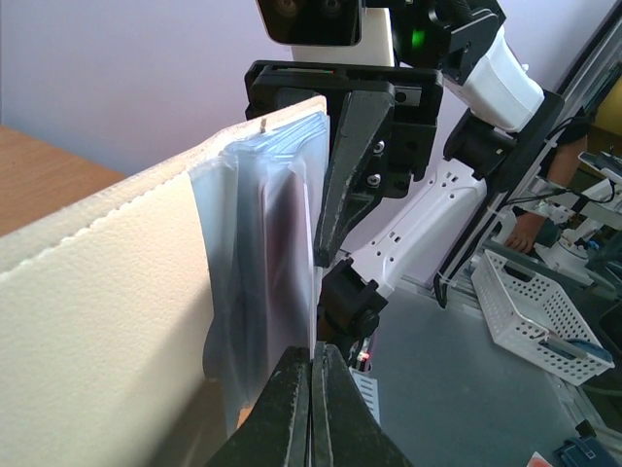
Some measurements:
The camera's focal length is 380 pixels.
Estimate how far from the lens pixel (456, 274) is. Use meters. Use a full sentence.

The depth of pixel (456, 274) is 0.831 metres.

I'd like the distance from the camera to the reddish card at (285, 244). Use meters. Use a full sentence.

The reddish card at (285, 244) appears at a camera distance of 0.119 metres.

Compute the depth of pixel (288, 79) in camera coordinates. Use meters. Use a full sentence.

Relative to the camera, pixel (288, 79) sits at a depth of 0.184 metres.

